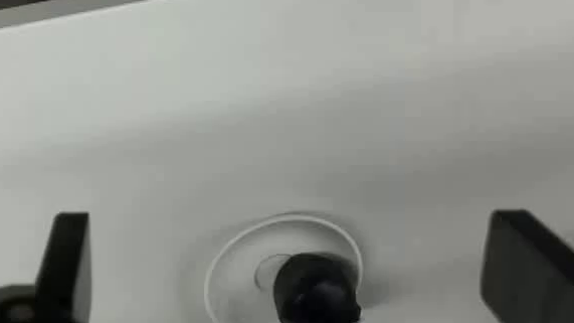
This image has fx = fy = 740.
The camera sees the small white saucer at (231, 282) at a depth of 0.564 meters.
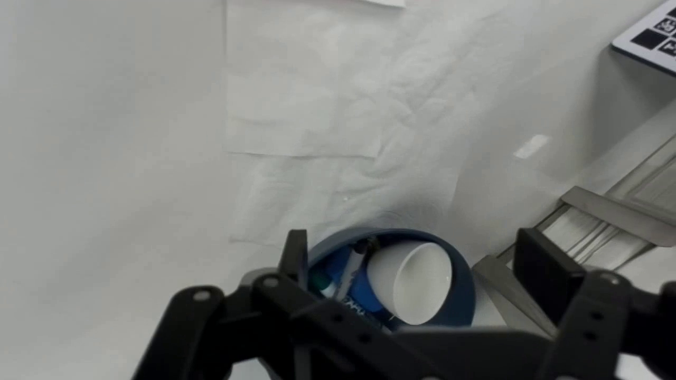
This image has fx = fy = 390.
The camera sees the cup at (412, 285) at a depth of 0.291 meters.
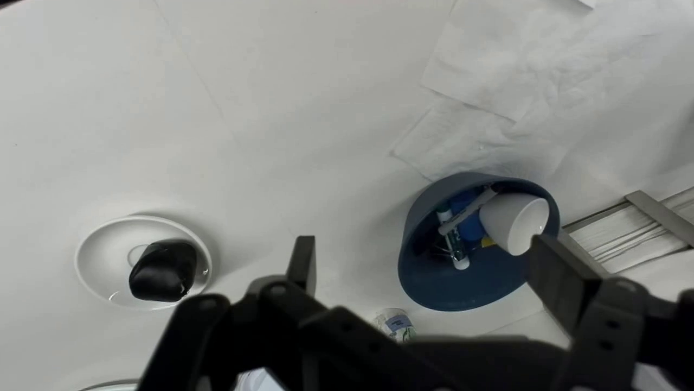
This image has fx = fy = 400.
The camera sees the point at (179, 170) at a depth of 0.364 meters.
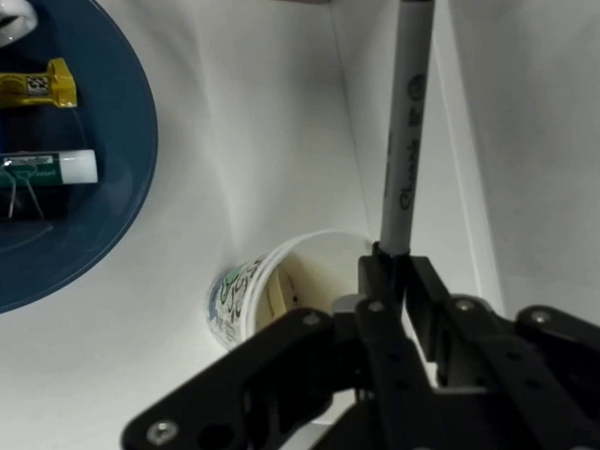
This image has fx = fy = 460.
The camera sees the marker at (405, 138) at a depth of 0.148 meters.
